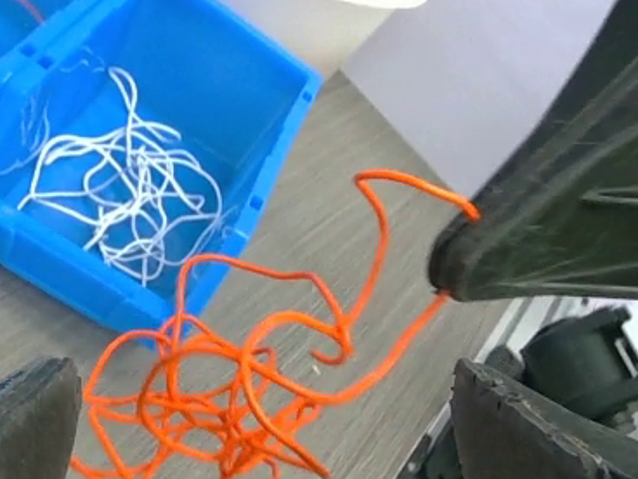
How far does the hand need to go straight ahead to be even with the blue bin at pixel (252, 131) (inches)? A rough figure will do.
=> 14
Is the blue bin at pixel (252, 131) leftward or rightward of the gripper?
=> left
